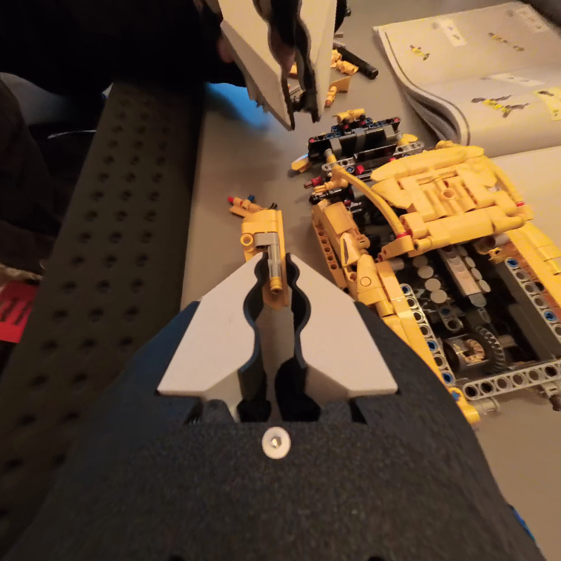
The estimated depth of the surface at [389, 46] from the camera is 29 cm.
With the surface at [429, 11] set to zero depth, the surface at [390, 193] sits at -19 cm.
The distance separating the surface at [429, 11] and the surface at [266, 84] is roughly 38 cm.
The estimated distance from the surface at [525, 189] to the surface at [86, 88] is 47 cm.
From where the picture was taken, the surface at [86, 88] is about 29 cm away.
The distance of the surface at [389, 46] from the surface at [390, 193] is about 30 cm.
